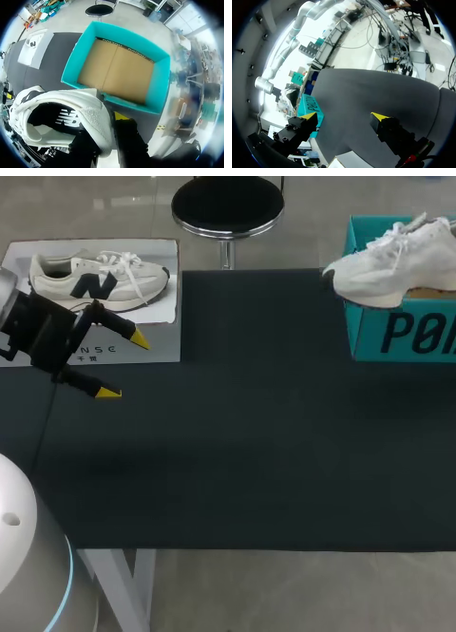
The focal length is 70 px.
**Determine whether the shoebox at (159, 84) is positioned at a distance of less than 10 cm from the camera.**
no

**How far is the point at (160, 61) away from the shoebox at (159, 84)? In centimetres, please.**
14.4 cm

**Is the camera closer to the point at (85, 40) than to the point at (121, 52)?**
yes

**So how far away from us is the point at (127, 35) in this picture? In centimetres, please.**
27.3 cm

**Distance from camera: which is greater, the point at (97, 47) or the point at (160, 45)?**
the point at (160, 45)

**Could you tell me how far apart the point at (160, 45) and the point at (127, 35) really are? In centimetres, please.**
163.4 cm

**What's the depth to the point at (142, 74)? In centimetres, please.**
39.5 cm

